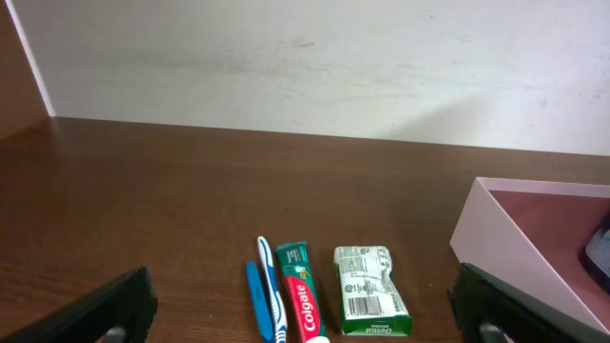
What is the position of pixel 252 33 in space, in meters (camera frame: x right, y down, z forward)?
(-0.097, -0.247, 0.548)

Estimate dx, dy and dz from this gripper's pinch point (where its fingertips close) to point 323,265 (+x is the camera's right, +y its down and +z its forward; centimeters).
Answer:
(1.9, 6.5, 23.3)

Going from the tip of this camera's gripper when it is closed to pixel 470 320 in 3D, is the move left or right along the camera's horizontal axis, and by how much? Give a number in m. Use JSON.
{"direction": "right", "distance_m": 0.047}

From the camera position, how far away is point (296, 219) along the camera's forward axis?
15.48 inches

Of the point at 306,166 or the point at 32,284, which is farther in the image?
the point at 306,166

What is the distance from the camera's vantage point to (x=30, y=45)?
23.11 inches

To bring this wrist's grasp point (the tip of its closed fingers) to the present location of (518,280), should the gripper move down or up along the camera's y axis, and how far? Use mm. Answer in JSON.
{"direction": "down", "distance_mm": 52}

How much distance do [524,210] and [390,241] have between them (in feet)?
0.484

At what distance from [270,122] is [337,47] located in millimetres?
195

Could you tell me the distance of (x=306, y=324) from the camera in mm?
249

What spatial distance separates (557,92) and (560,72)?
0.036 metres

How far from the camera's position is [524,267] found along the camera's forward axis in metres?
0.237

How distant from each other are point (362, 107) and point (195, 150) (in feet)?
1.056

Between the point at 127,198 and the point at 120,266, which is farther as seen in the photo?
the point at 127,198

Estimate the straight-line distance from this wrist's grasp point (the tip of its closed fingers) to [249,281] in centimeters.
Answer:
21.7

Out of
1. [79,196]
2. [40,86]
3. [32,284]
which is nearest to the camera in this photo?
[32,284]

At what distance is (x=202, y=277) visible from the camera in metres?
0.306

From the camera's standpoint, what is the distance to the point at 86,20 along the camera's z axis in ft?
1.831

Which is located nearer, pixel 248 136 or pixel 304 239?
pixel 304 239

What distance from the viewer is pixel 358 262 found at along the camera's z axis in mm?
294

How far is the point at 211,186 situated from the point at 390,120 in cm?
36.6

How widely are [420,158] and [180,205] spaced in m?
0.411

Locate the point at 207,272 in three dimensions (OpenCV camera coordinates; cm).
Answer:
(-10.0, 10.1, 31.2)

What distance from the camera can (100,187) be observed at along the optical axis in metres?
0.433

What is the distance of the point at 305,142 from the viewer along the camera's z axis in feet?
1.973

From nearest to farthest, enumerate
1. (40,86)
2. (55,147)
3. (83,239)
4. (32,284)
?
(32,284)
(83,239)
(55,147)
(40,86)

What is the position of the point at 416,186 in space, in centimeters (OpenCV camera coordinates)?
(17.1, 2.1, 47.9)
